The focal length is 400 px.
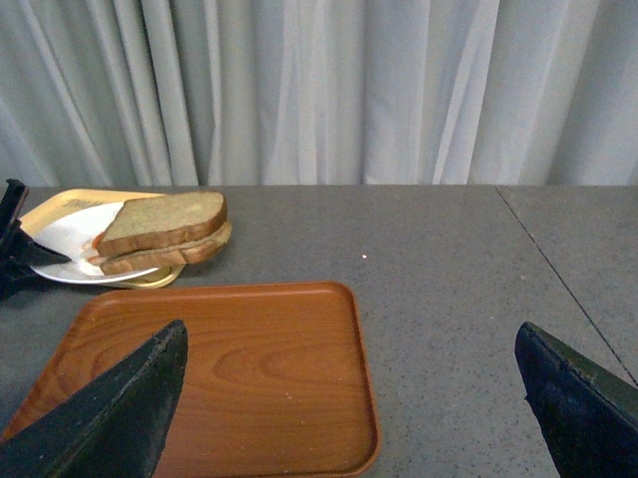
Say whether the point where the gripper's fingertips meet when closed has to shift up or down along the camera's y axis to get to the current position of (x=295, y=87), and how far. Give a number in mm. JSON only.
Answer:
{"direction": "up", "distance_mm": 261}

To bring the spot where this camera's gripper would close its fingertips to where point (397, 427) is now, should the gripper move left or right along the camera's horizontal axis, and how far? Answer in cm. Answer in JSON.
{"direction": "right", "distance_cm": 5.7}

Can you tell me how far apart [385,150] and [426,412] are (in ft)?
1.440

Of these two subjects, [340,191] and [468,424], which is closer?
[468,424]

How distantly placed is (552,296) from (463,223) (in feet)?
0.583

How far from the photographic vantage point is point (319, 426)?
12.99 inches

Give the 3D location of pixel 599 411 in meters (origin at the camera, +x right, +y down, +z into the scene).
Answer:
(0.052, 0.031, 0.073)

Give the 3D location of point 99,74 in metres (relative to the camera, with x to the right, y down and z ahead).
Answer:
(-0.349, -0.269, 0.623)

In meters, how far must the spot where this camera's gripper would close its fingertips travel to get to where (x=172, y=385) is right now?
0.044

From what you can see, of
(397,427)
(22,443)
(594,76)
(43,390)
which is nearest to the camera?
(22,443)

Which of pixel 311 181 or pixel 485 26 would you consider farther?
pixel 311 181

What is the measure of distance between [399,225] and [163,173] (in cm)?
42.4

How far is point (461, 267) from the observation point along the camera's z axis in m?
0.514

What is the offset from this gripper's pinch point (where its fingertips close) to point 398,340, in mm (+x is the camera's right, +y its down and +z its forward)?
(74, 77, 310)

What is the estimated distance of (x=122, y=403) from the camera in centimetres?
7.1

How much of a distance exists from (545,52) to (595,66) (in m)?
0.116

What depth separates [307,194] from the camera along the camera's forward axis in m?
0.692

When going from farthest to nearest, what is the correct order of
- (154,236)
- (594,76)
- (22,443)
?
(594,76) → (154,236) → (22,443)

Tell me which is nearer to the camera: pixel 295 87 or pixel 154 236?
pixel 154 236

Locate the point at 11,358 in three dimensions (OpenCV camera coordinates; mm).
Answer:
(-310, 115, 396)

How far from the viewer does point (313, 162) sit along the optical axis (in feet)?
2.259

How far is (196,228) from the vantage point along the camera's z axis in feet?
1.524

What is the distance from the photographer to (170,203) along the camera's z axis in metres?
0.506

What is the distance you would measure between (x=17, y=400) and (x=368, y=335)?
332 mm

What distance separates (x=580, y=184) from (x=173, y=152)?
722 millimetres

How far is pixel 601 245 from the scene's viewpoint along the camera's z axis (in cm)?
55.5

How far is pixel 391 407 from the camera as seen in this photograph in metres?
0.345
